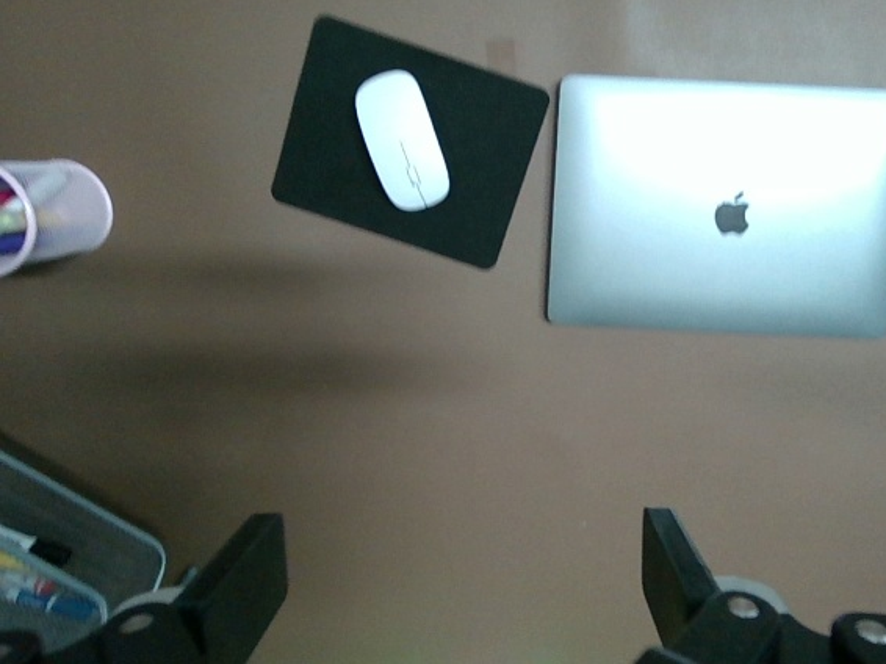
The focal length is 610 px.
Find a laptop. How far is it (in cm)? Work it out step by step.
Position in the image: (722, 205)
Edges: (730, 331), (742, 83)
Size in the image = sqrt((742 - 730)**2 + (331 - 83)**2) = 248 px
True size ~ 20.9 cm
Distance from the camera = focal length * true size / size in the image = 610 * 20.9 / 248 = 51.4 cm
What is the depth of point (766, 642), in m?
0.10
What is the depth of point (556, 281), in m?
0.53
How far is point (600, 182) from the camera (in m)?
0.51
